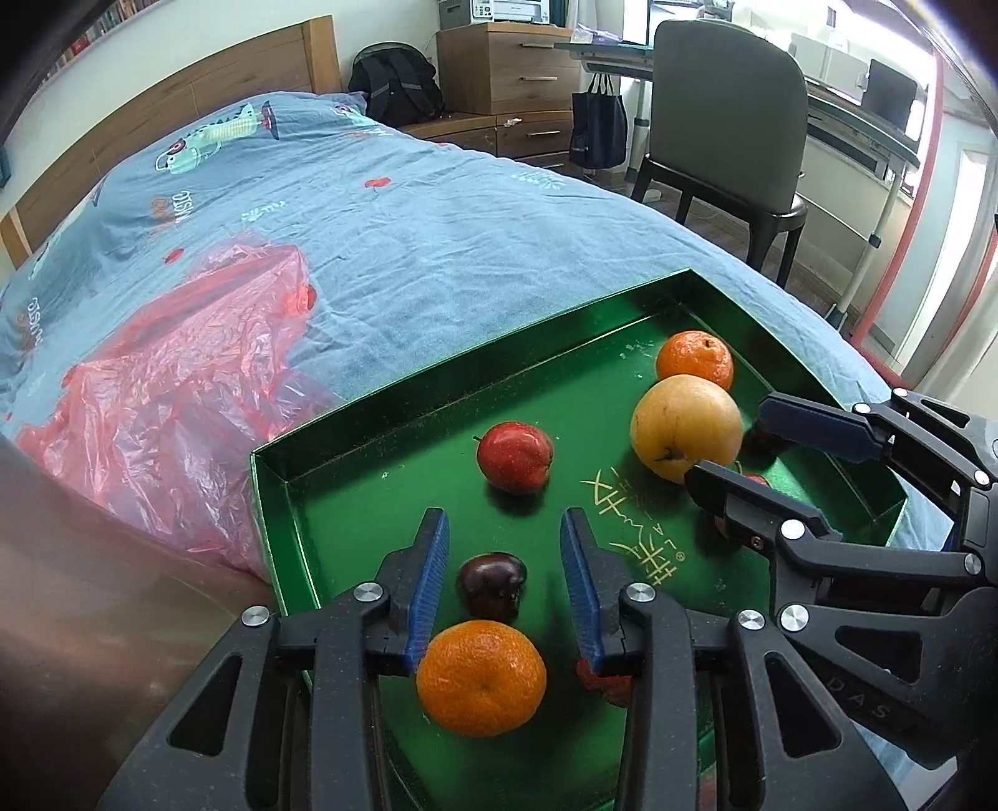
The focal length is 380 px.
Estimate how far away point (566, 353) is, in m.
0.229
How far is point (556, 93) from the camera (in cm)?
115.8
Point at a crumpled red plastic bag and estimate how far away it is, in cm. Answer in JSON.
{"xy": [188, 387], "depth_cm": 18.7}
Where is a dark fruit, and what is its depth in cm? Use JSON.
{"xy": [493, 587], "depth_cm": 13.2}
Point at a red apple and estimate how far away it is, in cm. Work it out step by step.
Position in the image: (515, 456)
Edges: (476, 449), (551, 466)
Apparent size = √((551 − 476)² + (466 − 449)²) = 77 px
True size ≈ 3.3 cm
Depth = focal length × true size ÷ apparent size = 380 × 3.3 ÷ 77 = 16.3 cm
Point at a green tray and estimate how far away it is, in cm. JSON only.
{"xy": [468, 365], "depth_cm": 19.9}
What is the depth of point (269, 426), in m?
0.185
